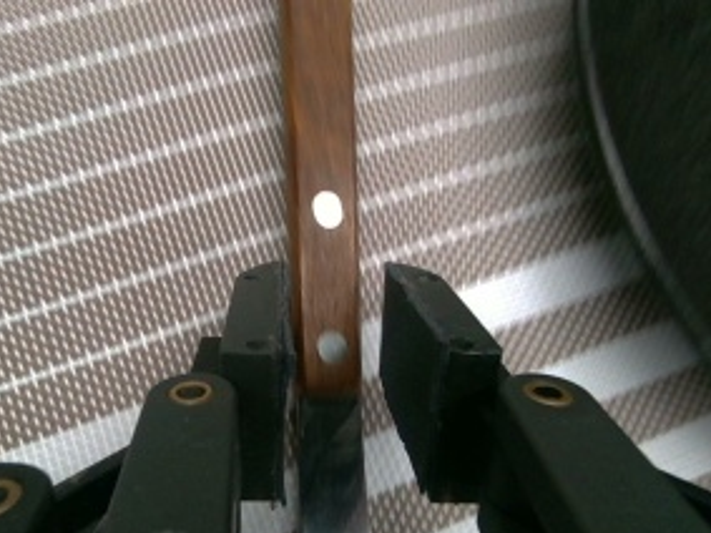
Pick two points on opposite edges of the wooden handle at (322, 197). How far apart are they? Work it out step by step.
True span ≈ 1.2 cm
Opposite edges: (290, 199), (355, 196)
Apparent span = √((355 - 290)² + (199 - 196)²) = 65 px
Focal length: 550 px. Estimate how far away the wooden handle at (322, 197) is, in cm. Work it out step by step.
Distance from the camera = focal length × true span / apparent span = 550 × 1.2 / 65 = 10.2 cm
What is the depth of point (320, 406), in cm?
9.6
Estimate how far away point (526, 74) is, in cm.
13.4
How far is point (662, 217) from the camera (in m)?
0.110
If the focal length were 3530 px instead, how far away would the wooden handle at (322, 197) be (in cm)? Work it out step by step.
Distance from the camera = focal length × true span / apparent span = 3530 × 1.2 / 65 = 65.2 cm
